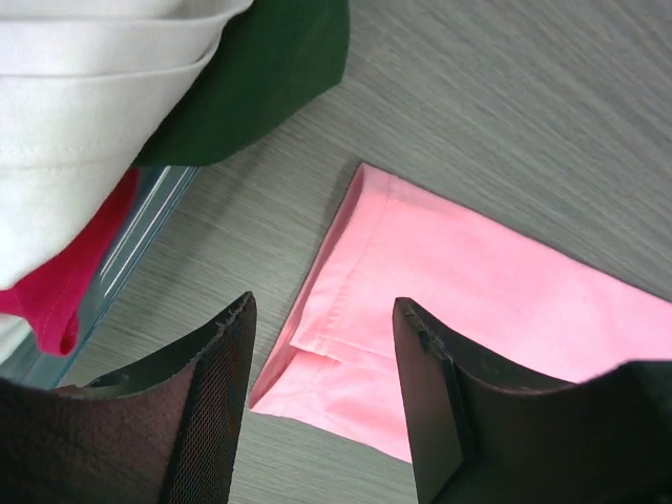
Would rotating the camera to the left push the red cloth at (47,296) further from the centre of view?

no

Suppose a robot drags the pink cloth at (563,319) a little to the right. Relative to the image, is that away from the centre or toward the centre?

away from the centre

